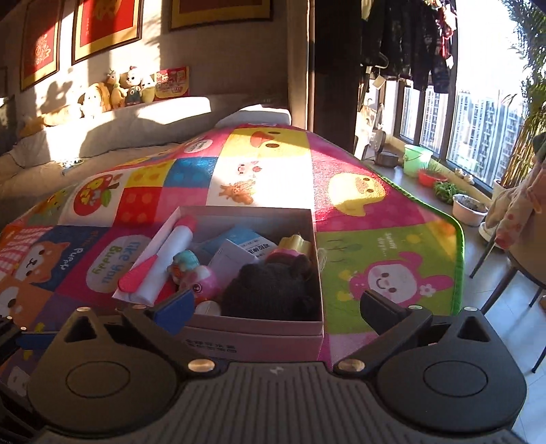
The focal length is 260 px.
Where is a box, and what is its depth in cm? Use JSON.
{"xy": [218, 336], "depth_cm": 19.8}
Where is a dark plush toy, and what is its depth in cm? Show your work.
Location: (272, 292)
Edge pixels: (226, 287), (306, 287)
Span in the image = 306 - 226 = 80 px
True span ≈ 7.3 cm
Distance = focal length * true span / span in the image = 260 * 7.3 / 80 = 23.7 cm
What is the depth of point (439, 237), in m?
0.348
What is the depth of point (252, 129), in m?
0.643
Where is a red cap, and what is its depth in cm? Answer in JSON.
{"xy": [188, 221], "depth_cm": 34.6}
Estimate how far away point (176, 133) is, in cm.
131.4
